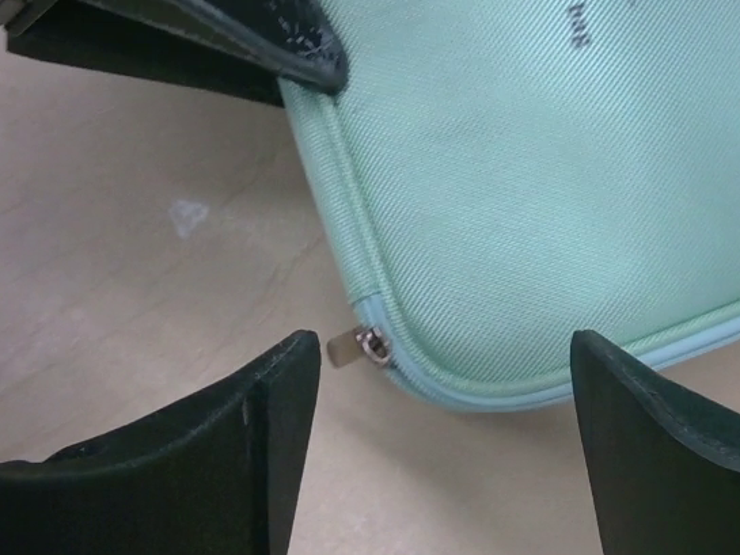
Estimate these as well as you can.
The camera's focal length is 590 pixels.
Which has more distance from the camera: the surface at column 117, row 56 or the surface at column 621, row 418?
That's the surface at column 117, row 56.

How far apart are the surface at column 621, row 418 and the surface at column 421, row 208 in real space, point to point?
I get 101 millimetres.

The surface at column 126, row 289: how much farther than the surface at column 399, row 364?
It's 92 millimetres deeper.

Estimate how far from the lens the surface at column 84, row 22 is.
It's roughly 170 millimetres from the lens.

Would you say the surface at column 421, row 208 lies more than 400 millimetres from where the camera is?
No

